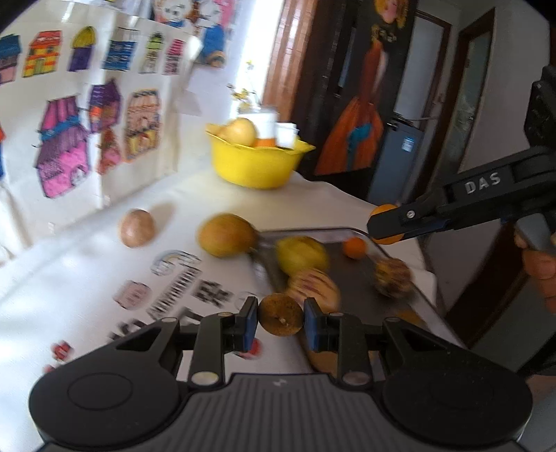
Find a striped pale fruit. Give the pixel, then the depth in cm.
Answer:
[315,285], 23.5 cm

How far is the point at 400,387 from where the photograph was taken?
5.2cm

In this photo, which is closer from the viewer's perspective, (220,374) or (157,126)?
(220,374)

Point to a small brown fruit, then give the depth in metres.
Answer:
(280, 314), 0.124 metres

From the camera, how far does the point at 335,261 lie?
1.156 ft

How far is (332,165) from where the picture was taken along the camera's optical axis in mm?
1008

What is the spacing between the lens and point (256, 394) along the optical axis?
0.170 ft

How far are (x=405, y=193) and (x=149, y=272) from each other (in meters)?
2.489

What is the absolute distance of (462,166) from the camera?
127.1 centimetres

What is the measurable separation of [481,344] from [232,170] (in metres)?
0.940

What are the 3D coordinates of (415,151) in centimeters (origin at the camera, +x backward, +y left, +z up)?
(-170.8, -104.8, 69.2)

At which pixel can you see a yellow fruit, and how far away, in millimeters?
[301, 254], 279 millimeters

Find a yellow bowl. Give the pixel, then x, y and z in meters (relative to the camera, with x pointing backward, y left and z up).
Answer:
(255,167), at (-0.446, 0.044, 0.132)

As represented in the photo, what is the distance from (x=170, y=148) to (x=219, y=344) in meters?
0.414

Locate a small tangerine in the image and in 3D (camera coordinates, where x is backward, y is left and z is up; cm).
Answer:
(354, 248), at (-35.3, -10.4, -0.9)

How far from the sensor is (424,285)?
34.1 centimetres

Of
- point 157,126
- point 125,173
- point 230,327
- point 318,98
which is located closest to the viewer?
point 230,327

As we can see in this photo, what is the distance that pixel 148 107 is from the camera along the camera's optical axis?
0.306m

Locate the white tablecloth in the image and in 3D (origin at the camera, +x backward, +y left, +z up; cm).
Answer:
(104, 264), at (-24.9, 20.5, -2.7)

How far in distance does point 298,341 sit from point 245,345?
0.423ft

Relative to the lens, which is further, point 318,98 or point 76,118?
point 318,98

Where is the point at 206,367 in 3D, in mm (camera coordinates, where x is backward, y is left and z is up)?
(-64, 20, -35)

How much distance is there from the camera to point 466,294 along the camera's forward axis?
33.01 inches
